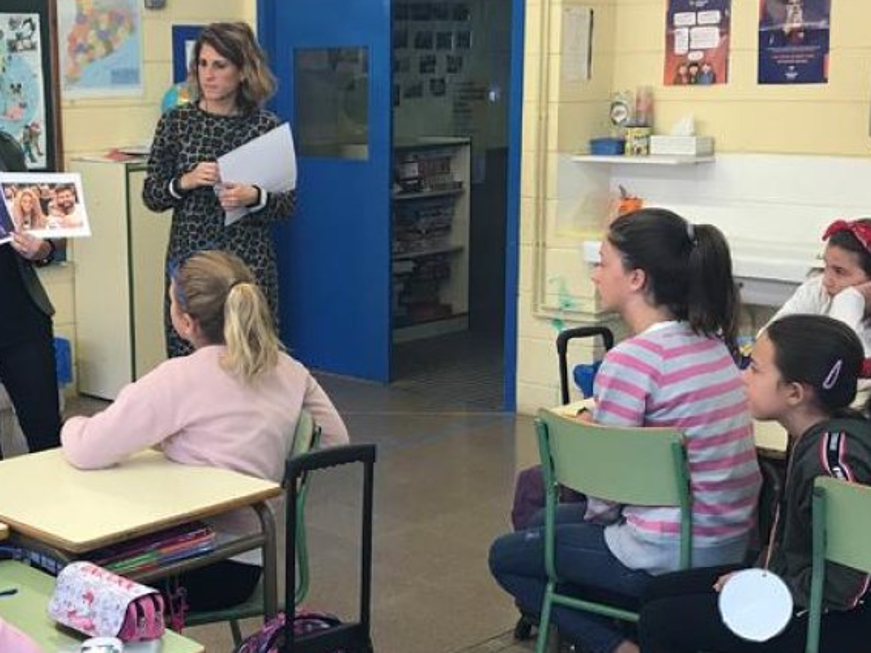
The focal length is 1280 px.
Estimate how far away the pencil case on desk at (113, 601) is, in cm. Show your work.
Edges: (54, 587), (164, 632)
Actual span ≈ 18.4 cm
Span in the image = √((164 − 54)² + (632 − 587)²) = 119 px
Depth = focal length × actual span ÷ span in the image = 1280 × 18.4 ÷ 119 = 197.9 cm
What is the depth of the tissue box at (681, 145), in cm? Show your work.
Edges: (649, 145), (713, 147)
Actual span ≈ 27.5 cm
Span in the image = √((713 − 649)² + (147 − 145)²) = 64 px
Depth = focal length × actual span ÷ span in the image = 1280 × 27.5 ÷ 64 = 550.0 cm
